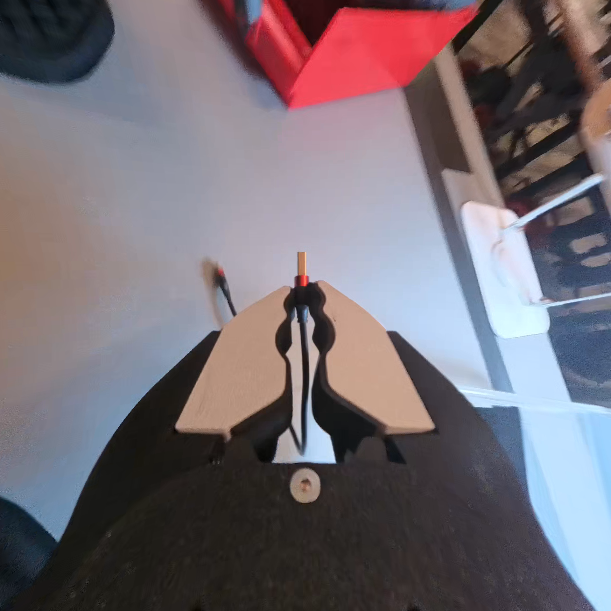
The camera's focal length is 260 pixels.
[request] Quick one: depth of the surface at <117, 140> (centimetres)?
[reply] 21.6cm
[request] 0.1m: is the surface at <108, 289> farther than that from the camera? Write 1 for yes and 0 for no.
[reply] 1
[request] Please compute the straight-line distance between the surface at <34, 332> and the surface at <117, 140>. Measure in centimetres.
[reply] 16.5cm
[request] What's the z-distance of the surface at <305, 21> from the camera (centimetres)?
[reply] 32.3cm
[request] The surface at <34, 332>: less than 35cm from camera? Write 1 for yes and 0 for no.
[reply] 1
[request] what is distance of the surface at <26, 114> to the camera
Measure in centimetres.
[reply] 19.2cm
